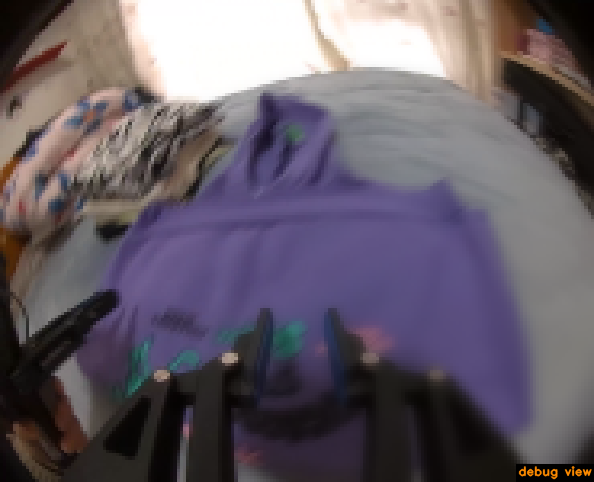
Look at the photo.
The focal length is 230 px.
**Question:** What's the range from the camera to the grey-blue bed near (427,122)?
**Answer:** 363 mm

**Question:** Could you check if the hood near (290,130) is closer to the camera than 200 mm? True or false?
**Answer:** False

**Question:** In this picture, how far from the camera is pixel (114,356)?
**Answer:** 172 mm

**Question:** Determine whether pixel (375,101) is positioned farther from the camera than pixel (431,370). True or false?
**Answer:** True

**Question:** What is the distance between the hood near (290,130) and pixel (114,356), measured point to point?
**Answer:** 418 mm

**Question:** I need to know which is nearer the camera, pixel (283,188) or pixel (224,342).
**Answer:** Pixel (224,342)

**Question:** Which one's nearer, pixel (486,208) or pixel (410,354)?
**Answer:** Pixel (410,354)

